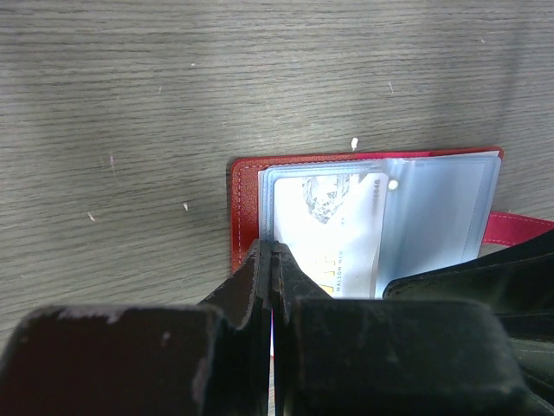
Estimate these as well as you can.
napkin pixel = napkin not found
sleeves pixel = [438, 204]
